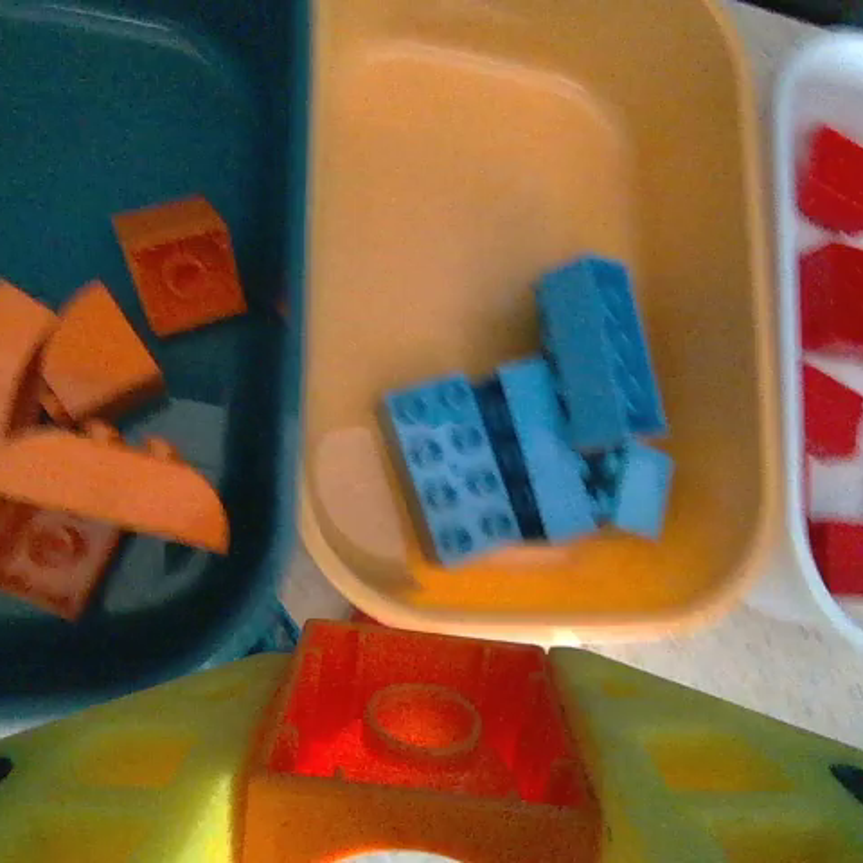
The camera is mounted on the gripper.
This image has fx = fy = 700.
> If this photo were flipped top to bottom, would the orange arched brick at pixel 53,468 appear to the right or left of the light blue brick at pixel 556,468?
left
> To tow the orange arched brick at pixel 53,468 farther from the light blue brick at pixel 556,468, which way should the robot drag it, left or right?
left
